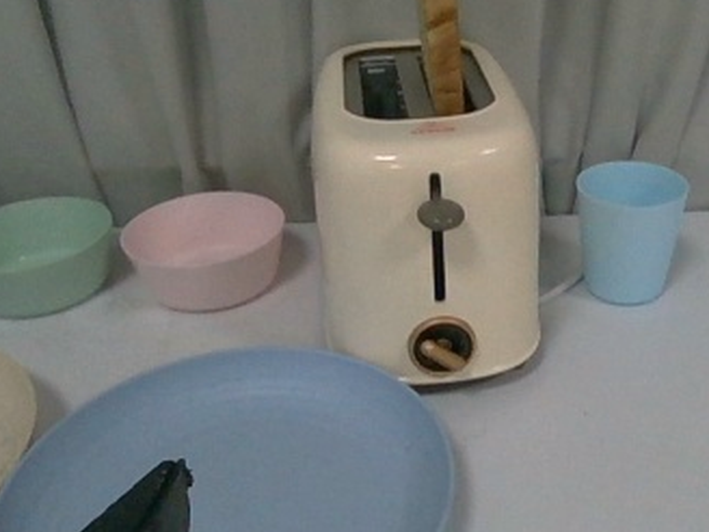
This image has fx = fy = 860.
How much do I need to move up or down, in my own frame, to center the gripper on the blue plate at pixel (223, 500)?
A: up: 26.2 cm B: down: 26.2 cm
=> B
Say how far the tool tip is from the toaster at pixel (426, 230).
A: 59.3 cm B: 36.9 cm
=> B
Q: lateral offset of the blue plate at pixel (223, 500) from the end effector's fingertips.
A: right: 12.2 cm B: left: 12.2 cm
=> B
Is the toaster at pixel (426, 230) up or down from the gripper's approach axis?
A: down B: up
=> A
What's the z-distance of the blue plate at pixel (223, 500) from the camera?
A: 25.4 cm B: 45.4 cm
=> B
